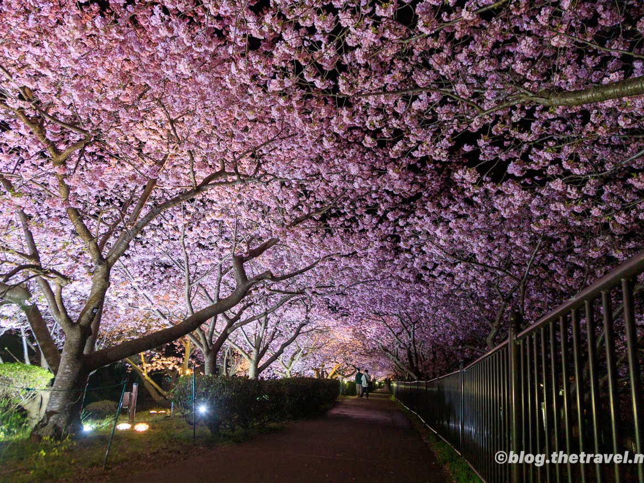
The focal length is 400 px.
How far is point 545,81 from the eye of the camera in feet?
26.0

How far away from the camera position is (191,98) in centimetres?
936

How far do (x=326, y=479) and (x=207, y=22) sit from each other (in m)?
7.98

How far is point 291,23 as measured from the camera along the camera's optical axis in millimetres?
7664

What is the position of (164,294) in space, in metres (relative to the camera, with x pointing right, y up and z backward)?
(-7.18, -2.43, -18.26)

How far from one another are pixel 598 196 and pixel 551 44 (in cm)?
608

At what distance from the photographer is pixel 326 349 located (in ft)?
128

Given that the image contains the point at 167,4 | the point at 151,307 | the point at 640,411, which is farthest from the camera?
the point at 151,307

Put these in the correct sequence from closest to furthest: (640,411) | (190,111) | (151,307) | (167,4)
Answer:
(640,411)
(167,4)
(190,111)
(151,307)

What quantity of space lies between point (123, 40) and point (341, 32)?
188 inches

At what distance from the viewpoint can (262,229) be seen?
14934mm

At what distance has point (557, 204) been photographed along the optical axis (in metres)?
9.03

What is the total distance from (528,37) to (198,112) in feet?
23.4

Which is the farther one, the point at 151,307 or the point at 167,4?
the point at 151,307

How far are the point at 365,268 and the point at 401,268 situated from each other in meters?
1.64

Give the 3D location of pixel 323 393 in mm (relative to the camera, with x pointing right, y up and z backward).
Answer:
(68, -8370, -22332)

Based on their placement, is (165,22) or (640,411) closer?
(640,411)

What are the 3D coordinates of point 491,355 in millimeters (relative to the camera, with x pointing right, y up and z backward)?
(1969, -1328, -4733)

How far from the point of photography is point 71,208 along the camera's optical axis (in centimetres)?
909

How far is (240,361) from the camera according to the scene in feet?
113

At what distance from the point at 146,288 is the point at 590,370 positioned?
1887 cm

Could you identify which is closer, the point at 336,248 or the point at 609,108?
the point at 609,108

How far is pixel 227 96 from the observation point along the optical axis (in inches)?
370
